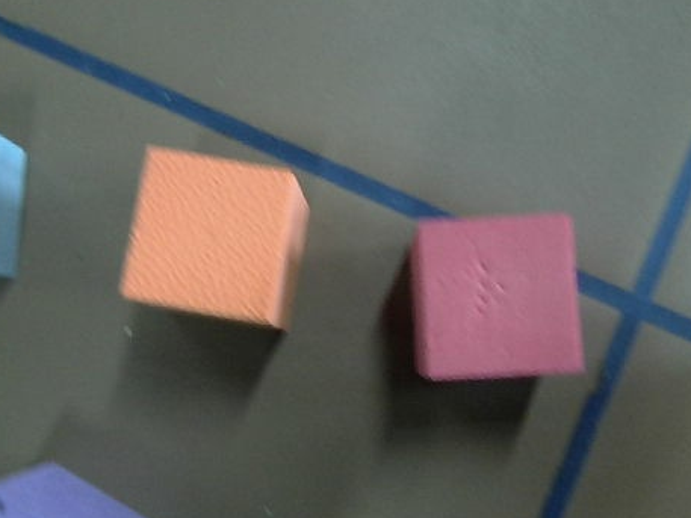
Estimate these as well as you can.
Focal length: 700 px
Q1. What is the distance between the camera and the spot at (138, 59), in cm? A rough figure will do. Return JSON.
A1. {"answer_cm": 35}

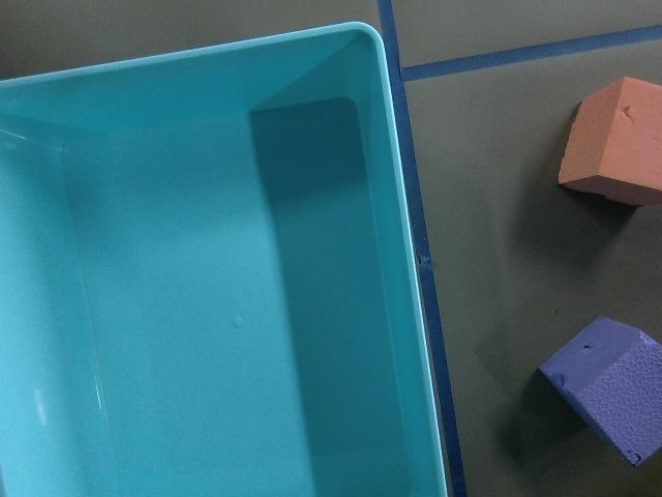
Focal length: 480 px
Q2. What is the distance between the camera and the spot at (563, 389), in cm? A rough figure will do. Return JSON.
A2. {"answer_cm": 32}

